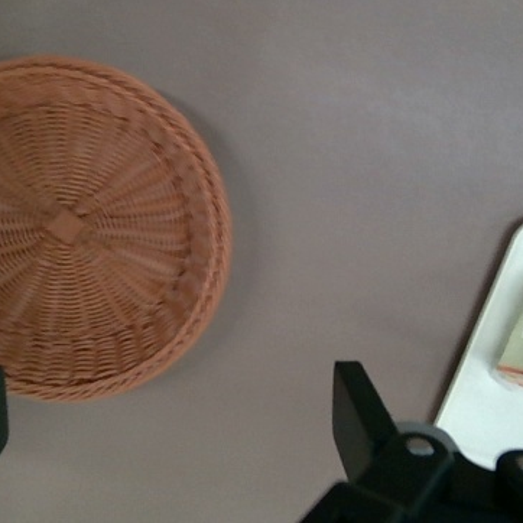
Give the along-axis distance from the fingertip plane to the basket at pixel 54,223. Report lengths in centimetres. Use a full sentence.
Measured along the approach axis, the fingertips are short of the basket at pixel 54,223 by 34.0cm.
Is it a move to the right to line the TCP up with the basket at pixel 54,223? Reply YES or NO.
NO
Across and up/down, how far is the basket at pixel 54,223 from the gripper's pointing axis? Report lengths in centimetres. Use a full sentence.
The alignment correction needed for the basket at pixel 54,223 in the gripper frame is 15.8cm to the left and 4.0cm down.
